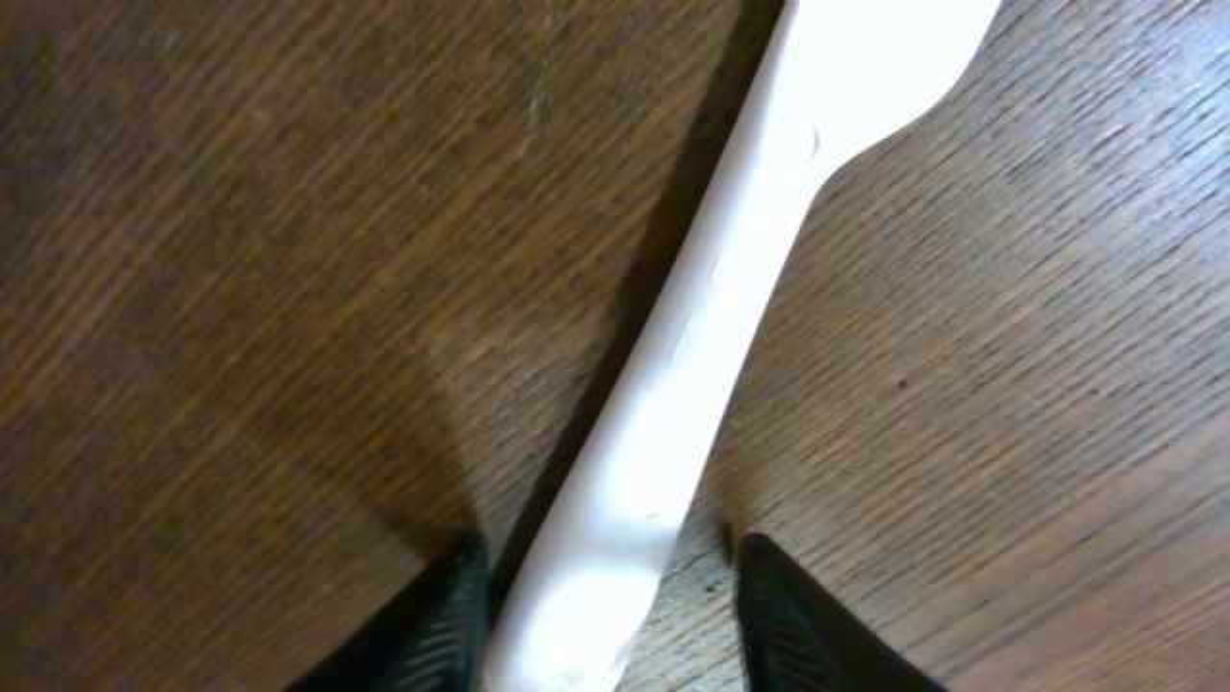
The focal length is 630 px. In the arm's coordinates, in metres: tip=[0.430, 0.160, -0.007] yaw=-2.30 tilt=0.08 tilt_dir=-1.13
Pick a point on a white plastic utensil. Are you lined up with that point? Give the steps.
White plastic utensil: at (865, 60)
Going straight down, the gripper lands at: (610, 568)
Error right in the picture ≈ 0.028 m
Error up in the picture ≈ 0.071 m
Picture right, in the arm's axes = (cos(yaw), sin(yaw)) = (cos(-2.30), sin(-2.30)) = (-0.666, -0.746)
Picture up, in the arm's axes = (-sin(yaw), cos(yaw)) = (0.746, -0.666)
Move = error right × picture right + error up × picture up = 0.028 × (-0.666, -0.746) + 0.071 × (0.746, -0.666) = (0.034, -0.068) m
Target = tip + move = (0.430, 0.160) + (0.034, -0.068) = (0.464, 0.092) m
Length of the move = √(0.034² + (-0.068)²) = 0.076 m
Lined up (within 0.02 m)? 0.076 ≥ 0.02, so no
